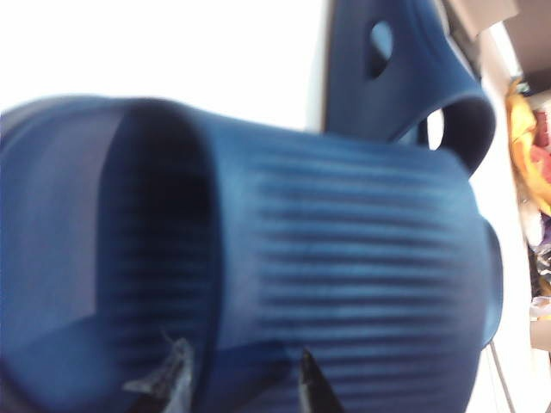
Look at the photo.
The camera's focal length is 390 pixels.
wrist image vertical delta from the tool axis to the ridged strap @ (344,242) ... up: 1.7 centimeters
the ridged strap @ (344,242) lateral offset relative to the gripper ... right: 2.7 centimeters
remaining stroke from fingertips to the ridged strap @ (344,242) ... 2.8 centimeters
